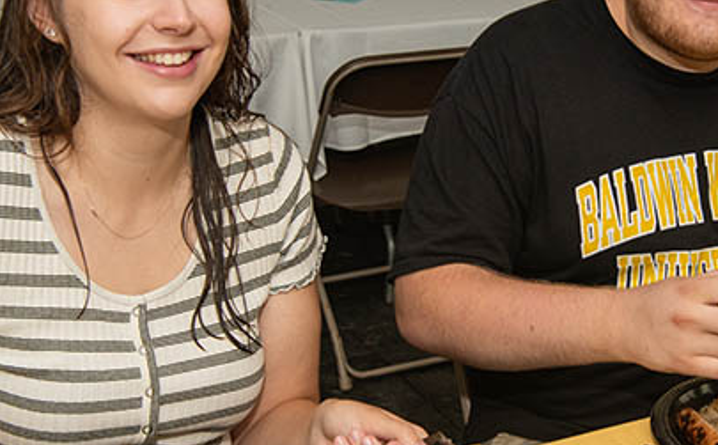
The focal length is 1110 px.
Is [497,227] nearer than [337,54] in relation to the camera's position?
Yes

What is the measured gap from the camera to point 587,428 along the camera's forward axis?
5.67 ft

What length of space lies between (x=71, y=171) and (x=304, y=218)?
1.10ft

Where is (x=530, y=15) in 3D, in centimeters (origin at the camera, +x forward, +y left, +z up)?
(180, -28, 34)

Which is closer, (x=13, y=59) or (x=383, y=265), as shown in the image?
(x=13, y=59)

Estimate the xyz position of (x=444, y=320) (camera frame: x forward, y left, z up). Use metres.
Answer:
(1.59, -0.12, -0.14)

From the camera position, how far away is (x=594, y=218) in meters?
1.67

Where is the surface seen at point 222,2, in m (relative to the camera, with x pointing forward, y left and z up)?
(1.47, 0.18, 0.29)

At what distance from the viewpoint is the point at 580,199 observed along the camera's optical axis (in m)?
1.67

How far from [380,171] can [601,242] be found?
1743 mm

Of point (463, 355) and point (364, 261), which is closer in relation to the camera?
point (463, 355)

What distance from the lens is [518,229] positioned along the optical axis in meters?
1.73

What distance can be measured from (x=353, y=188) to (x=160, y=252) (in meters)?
1.75

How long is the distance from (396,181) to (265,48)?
56 cm

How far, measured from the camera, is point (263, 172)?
1.63m

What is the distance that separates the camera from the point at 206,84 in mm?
1471

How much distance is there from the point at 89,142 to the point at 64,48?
0.42 ft

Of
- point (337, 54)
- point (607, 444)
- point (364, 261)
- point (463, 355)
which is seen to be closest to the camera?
point (607, 444)

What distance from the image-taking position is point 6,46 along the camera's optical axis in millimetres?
1520

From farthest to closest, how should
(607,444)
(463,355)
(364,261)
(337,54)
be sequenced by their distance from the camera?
(364,261), (337,54), (463,355), (607,444)

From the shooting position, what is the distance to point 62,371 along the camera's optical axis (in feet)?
4.73

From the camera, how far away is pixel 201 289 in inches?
60.1

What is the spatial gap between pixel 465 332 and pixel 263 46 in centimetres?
193
